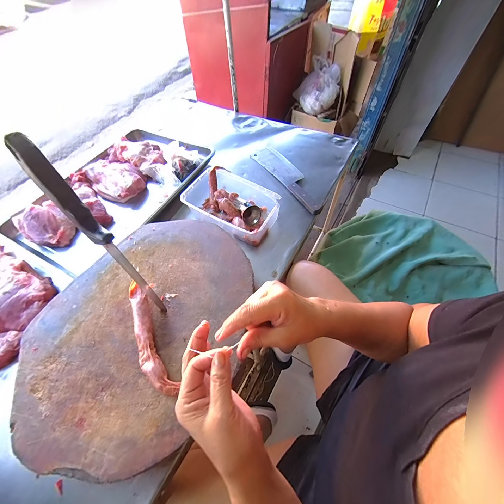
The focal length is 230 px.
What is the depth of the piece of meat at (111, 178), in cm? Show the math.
Edge pixels: (88, 179), (146, 179)
True size ≈ 18.9 cm
Size in pixels = 146 - 88 = 58 px
Depth = focal length * true size / size in pixels = 230 * 18.9 / 58 = 74.9 cm
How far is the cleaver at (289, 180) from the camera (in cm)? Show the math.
Edge pixels: (257, 150), (321, 209)
True size ≈ 27.9 cm
Size in pixels = sqrt((321 - 257)^2 + (209 - 150)^2) = 87 px
Depth = focal length * true size / size in pixels = 230 * 27.9 / 87 = 73.8 cm
